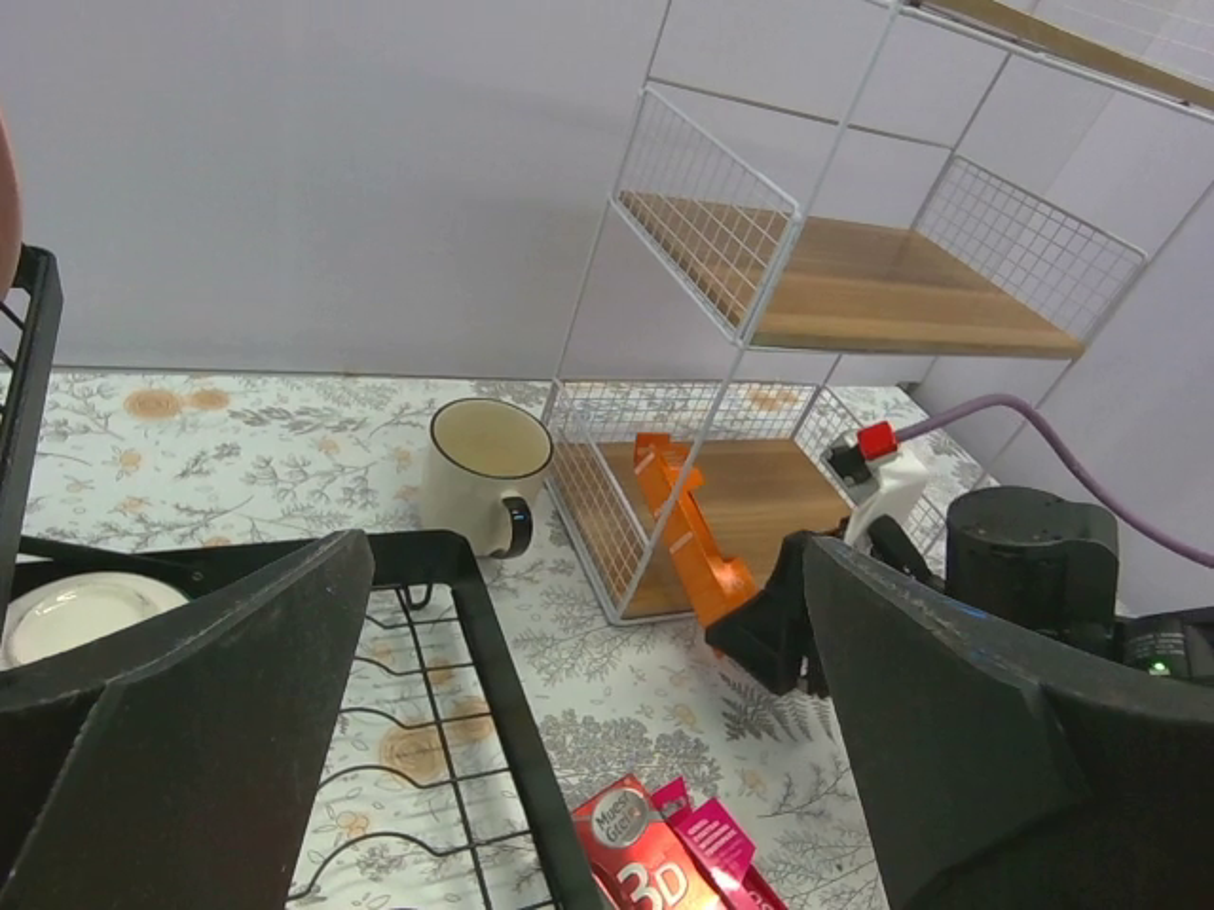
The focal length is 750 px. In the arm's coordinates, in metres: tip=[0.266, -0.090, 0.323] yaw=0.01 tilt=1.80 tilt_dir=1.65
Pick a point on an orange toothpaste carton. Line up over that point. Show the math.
Orange toothpaste carton: at (642, 867)
Where the gripper would land: below the image
Error right in the image ≈ 0.106 m
Error up in the image ≈ 0.069 m
Image right, in the arm's axes = (cos(yaw), sin(yaw)) = (cos(0.01), sin(0.01)) = (1.000, 0.010)
Image up, in the arm's axes = (-sin(yaw), cos(yaw)) = (-0.010, 1.000)
Move = error right * image right + error up * image up = 0.106 * (1.000, 0.010) + 0.069 * (-0.010, 1.000) = (0.105, 0.070) m
Goal = tip + move = (0.266, -0.090) + (0.105, 0.070) = (0.371, -0.020) m
Distance to move = sqrt(0.105^2 + 0.070^2) = 0.126 m
Lined up before moving (within 0.02 m)? 0.126 >= 0.02, so no
